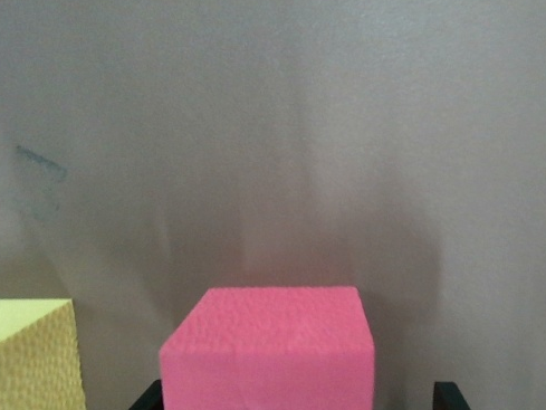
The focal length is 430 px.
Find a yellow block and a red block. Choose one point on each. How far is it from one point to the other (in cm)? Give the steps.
Yellow block: at (28, 394), depth ~ 14.9 cm
Red block: at (268, 366), depth ~ 11.7 cm
Difference across the image ~ 9.0 cm
Depth difference = 14.9 - 11.7 = 3.2 cm
Distance = sqrt(difference across the image**2 + depth difference**2) = sqrt(9.0**2 + 3.2**2) = 9.6 cm
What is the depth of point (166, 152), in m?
0.165
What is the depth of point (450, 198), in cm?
17.2
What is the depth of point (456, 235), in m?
0.175
